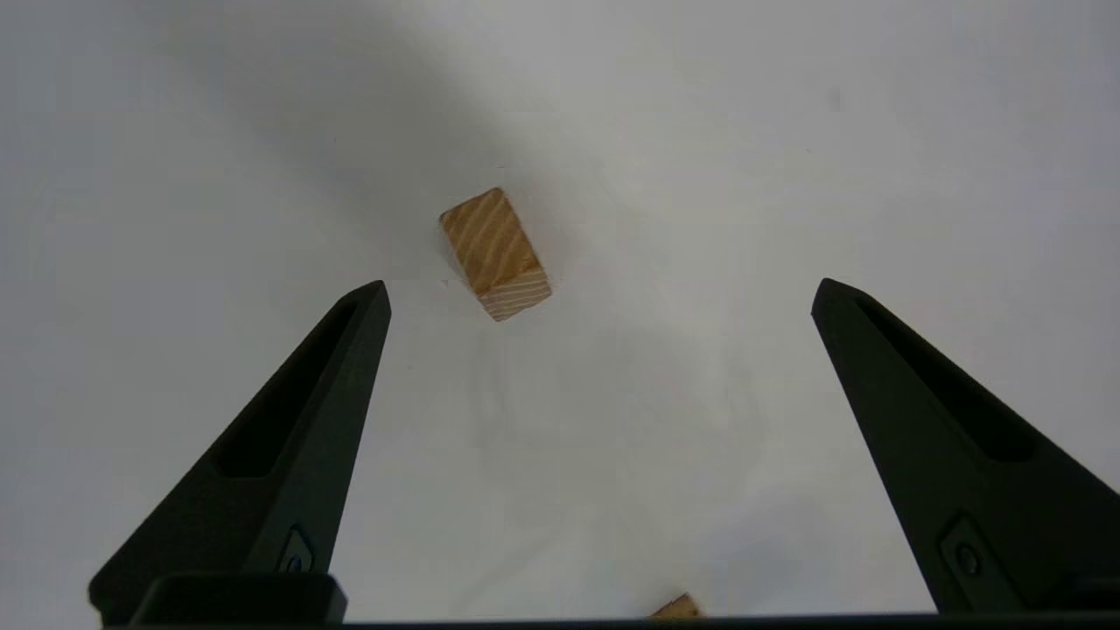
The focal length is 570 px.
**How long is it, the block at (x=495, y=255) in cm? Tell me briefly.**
close to 5 centimeters

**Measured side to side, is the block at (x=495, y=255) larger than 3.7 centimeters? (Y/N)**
N

